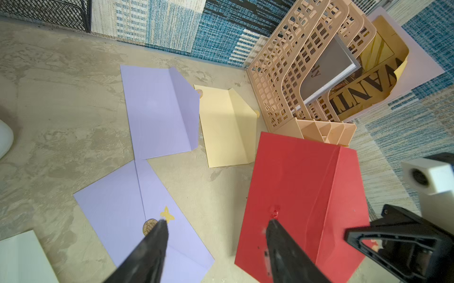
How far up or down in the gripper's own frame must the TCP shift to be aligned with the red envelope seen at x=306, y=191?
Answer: 6.9 centimeters down
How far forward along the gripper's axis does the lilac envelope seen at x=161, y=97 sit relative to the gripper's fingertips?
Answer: 30.5 centimeters
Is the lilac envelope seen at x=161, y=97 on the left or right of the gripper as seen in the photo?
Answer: left
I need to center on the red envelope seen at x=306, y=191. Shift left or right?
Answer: right
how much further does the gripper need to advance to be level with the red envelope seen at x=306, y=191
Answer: 9.7 centimeters
